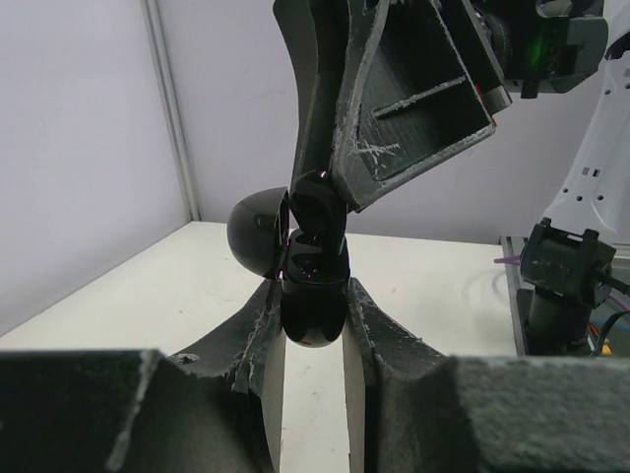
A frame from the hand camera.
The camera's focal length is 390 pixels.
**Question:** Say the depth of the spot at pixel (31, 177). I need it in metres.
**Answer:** 0.62 metres

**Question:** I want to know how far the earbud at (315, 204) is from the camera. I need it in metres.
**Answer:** 0.11 metres

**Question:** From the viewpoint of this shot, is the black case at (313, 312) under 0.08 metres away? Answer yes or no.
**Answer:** no

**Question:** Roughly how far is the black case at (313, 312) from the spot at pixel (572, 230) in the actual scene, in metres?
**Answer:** 0.41 metres

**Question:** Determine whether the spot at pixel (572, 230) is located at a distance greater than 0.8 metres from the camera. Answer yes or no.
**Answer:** no

